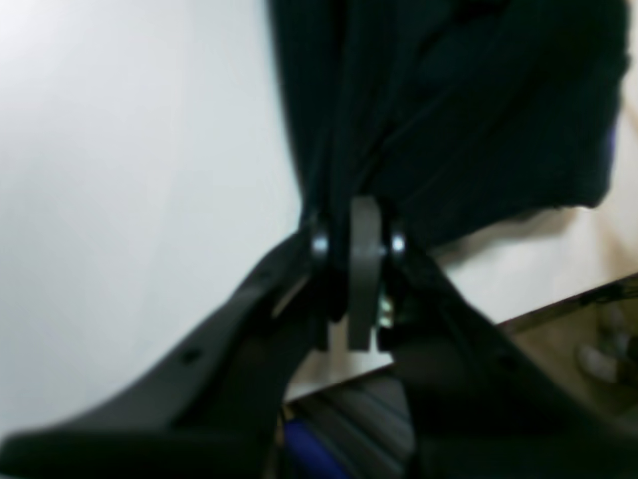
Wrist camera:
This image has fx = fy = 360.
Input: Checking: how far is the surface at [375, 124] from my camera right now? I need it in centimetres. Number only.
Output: 16.1
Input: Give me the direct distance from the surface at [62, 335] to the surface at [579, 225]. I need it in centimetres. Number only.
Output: 30.4
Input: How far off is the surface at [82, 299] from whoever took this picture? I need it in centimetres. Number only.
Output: 11.7
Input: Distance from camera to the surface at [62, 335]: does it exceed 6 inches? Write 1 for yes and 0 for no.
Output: 0
